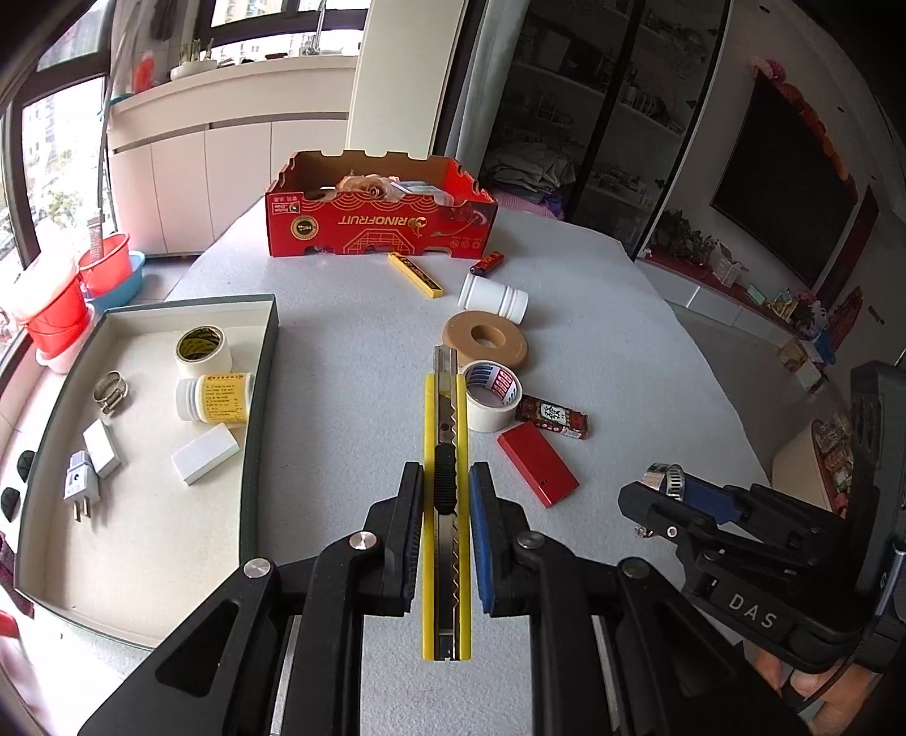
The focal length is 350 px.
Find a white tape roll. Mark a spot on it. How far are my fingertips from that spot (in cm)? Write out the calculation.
Where the fingertips would meet: pixel (443, 477), depth ≈ 13.1 cm
White tape roll: pixel (492, 386), depth ≈ 29.6 cm
Ahead = object depth - fingertip depth = 29.6 - 13.1 = 16.5 cm
Right of the fingertips ≈ 4.1 cm
Down from the fingertips ≈ -3.5 cm
Total distance = √(ahead² + right² + down²) = √(16.5² + 4.1² + (-3.5)²) = 17.4 cm
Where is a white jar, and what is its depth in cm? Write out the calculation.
Position in the image: (482, 295)
Edges: (461, 289), (525, 308)
Apparent span = √((525 - 461)² + (308 - 289)²) = 67 px
Real span ≈ 6.8 cm
Depth = focal length × real span / apparent span = 350 × 6.8 / 67 = 35.5 cm
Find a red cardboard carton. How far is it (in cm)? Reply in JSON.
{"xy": [350, 223], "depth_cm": 37.4}
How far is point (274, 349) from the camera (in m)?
0.28
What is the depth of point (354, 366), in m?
0.29
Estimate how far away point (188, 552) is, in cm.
15.5
